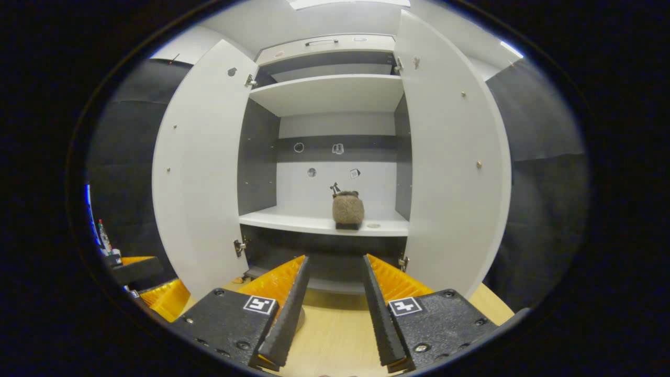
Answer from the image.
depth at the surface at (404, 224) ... 42 cm
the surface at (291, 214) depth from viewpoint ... 52 cm
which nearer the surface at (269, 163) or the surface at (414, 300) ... the surface at (414, 300)
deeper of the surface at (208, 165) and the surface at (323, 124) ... the surface at (323, 124)
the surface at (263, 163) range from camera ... 57 cm
